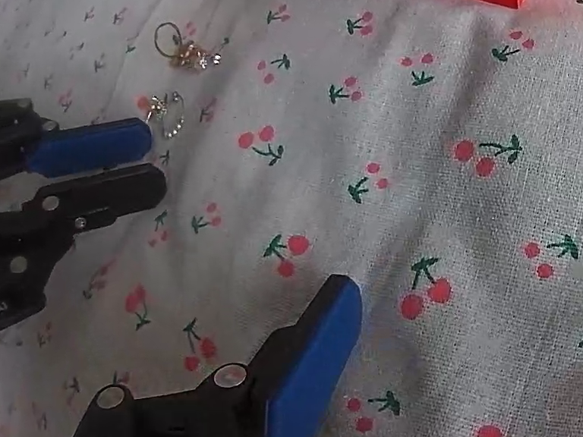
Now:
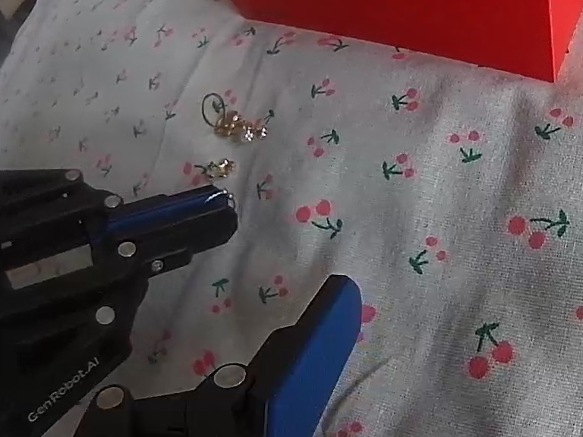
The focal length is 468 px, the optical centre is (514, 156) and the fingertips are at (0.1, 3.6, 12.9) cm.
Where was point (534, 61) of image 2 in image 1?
out of view
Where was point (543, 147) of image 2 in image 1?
[499, 68]
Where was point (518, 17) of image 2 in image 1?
out of view
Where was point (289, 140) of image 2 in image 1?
[240, 66]
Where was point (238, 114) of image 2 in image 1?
[194, 43]
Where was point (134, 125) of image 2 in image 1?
[96, 59]
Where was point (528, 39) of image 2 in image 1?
out of view
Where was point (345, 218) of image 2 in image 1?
[287, 145]
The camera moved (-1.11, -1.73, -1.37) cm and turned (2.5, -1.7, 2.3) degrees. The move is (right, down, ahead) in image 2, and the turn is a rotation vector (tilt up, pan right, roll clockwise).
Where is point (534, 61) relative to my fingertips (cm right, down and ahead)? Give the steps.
Match in image 1: out of view, so can't triangulate
Depth: about 16.5 cm
Right of the camera = (x - centre x) * depth / focal length = (534 - 514) * 16.5 / 468 = 0.7 cm
Down from the camera = (y - centre y) * depth / focal length = (61 - 156) * 16.5 / 468 = -3.3 cm
From the fingertips = (right, down, depth) - fingertips = (0.7, -3.3, 16.5) - (0.1, 3.6, 12.9) = (0.6, -6.9, 3.6) cm
Would closing now pinch that exact spot? no
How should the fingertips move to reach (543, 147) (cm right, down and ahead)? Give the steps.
Match in image 1: (499, 68)
Lens distortion: small
With the camera's turn undone = (499, 68) rotated by (-2.5, 1.7, -2.3) degrees = (510, 89)
Parallax in y = 89 - 147 = -58 px
Pixels from centre = 89 - 156 = -67 px
Depth = (focal length * move down - pixels from centre * move ahead) / parallax = (468 * (-1.73) - (-67) * (-1.37)) / (-58) = (-809.64 - 91.79) / (-58) = -901.43 / (-58) = 15.5 cm
Right of the camera = (x - centre x) * depth / focal length = (543 - 514) * 15.5 / 468 = 1.0 cm
Down from the camera = (y - centre y) * depth / focal length = (147 - 156) * 15.5 / 468 = -0.3 cm
From the fingertips = (right, down, depth) - fingertips = (1.0, -0.3, 15.5) - (0.1, 3.6, 12.9) = (0.9, -3.9, 2.6) cm
Would closing now pinch that exact spot? no
